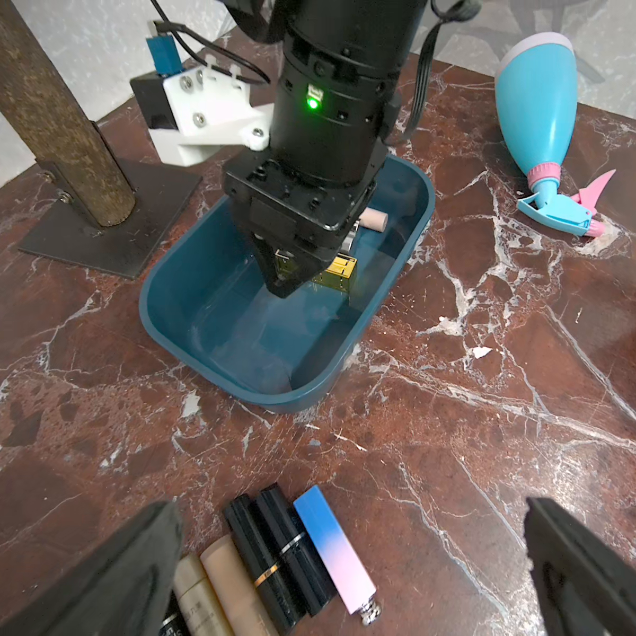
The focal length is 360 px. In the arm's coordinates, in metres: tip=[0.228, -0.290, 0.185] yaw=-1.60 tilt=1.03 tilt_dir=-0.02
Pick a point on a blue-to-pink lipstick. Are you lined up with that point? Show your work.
Blue-to-pink lipstick: at (333, 551)
Where the gripper would land if it went straight down: (352, 540)
Error right in the image: about -0.012 m
Error up in the image: about -0.006 m
Image right, in the arm's axes = (cos(yaw), sin(yaw)) = (cos(-1.60), sin(-1.60)) = (-0.029, -1.000)
Image up, in the arm's axes = (-sin(yaw), cos(yaw)) = (1.000, -0.029)
Move = error right * image right + error up * image up = -0.012 * (-0.029, -1.000) + (-0.006) * (1.000, -0.029) = (-0.006, 0.012) m
Target = tip + move = (0.228, -0.290) + (-0.006, 0.012) = (0.222, -0.278) m
Distance to move = sqrt((-0.006)^2 + 0.012^2) = 0.013 m
Lined up (within 0.02 m)? 0.013 < 0.02, so yes
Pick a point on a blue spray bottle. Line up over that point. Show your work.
Blue spray bottle: at (541, 109)
Where the gripper would land if it went straight down: (352, 540)
Error right in the image: about 0.202 m
Error up in the image: about 0.365 m
Image right, in the arm's axes = (cos(yaw), sin(yaw)) = (cos(-1.60), sin(-1.60)) = (-0.029, -1.000)
Image up, in the arm's axes = (-sin(yaw), cos(yaw)) = (1.000, -0.029)
Move = error right * image right + error up * image up = 0.202 * (-0.029, -1.000) + 0.365 * (1.000, -0.029) = (0.359, -0.213) m
Target = tip + move = (0.228, -0.290) + (0.359, -0.213) = (0.587, -0.503) m
Distance to move = sqrt(0.359^2 + (-0.213)^2) = 0.417 m
Lined up already (within 0.02 m)? 0.417 >= 0.02, so no
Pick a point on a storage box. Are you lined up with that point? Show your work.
Storage box: at (228, 325)
Where the gripper would land if it went straight down: (352, 540)
Error right in the image: about -0.112 m
Error up in the image: about 0.158 m
Image right, in the arm's axes = (cos(yaw), sin(yaw)) = (cos(-1.60), sin(-1.60)) = (-0.029, -1.000)
Image up, in the arm's axes = (-sin(yaw), cos(yaw)) = (1.000, -0.029)
Move = error right * image right + error up * image up = -0.112 * (-0.029, -1.000) + 0.158 * (1.000, -0.029) = (0.161, 0.107) m
Target = tip + move = (0.228, -0.290) + (0.161, 0.107) = (0.389, -0.183) m
Distance to move = sqrt(0.161^2 + 0.107^2) = 0.193 m
Lined up (within 0.02 m)? 0.193 >= 0.02, so no
